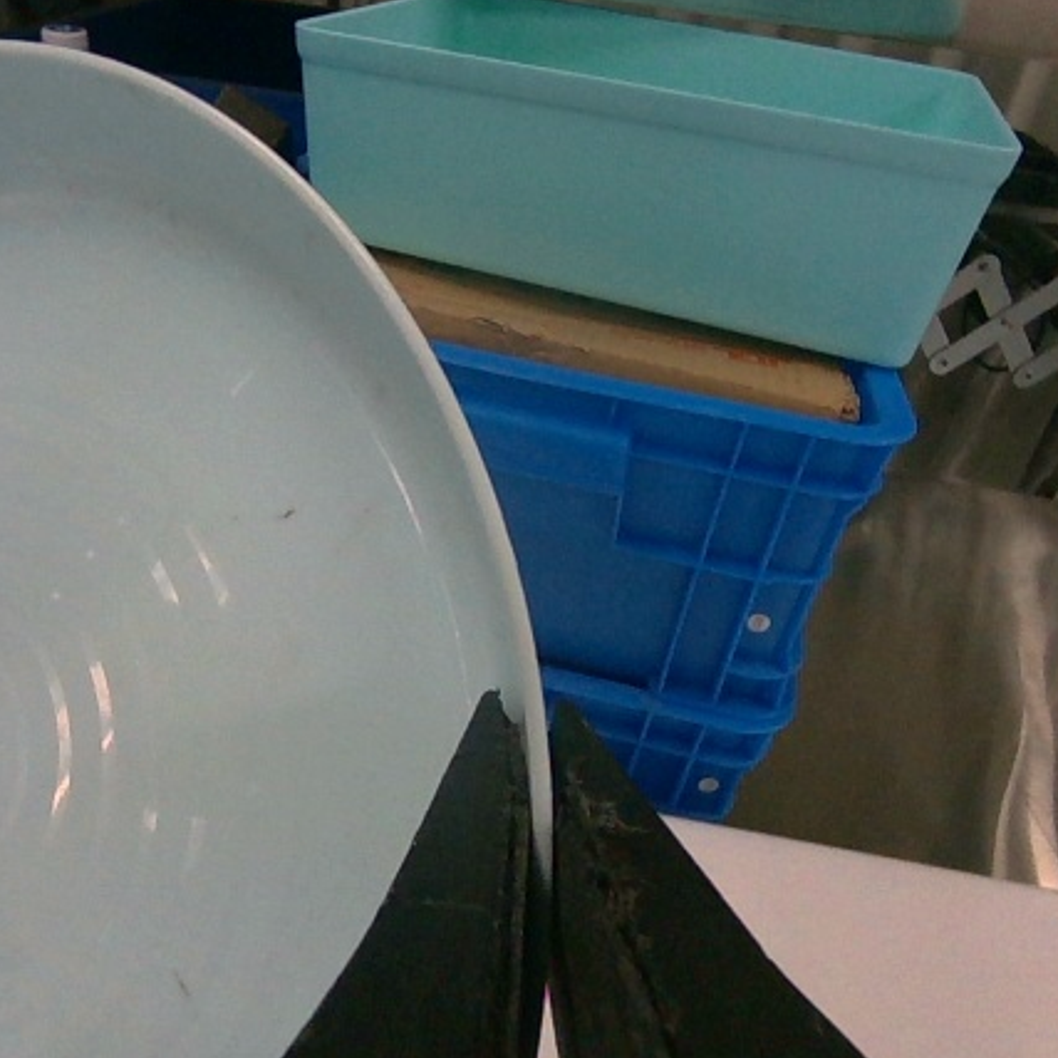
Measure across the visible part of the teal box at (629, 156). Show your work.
True size ≈ 30.8 cm
Edge pixels: (305, 87), (971, 230)
Size in the image = √((971 - 305)² + (230 - 87)²) = 681 px
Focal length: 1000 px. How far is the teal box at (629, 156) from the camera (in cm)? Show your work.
Distance from the camera = focal length × true size / size in the image = 1000 × 30.8 / 681 = 45.2 cm
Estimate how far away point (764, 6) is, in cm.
59.1
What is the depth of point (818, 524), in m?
0.421
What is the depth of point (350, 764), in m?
0.111
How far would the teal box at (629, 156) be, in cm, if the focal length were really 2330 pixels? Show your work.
Distance from the camera = focal length × true size / size in the image = 2330 × 30.8 / 681 = 105.4 cm
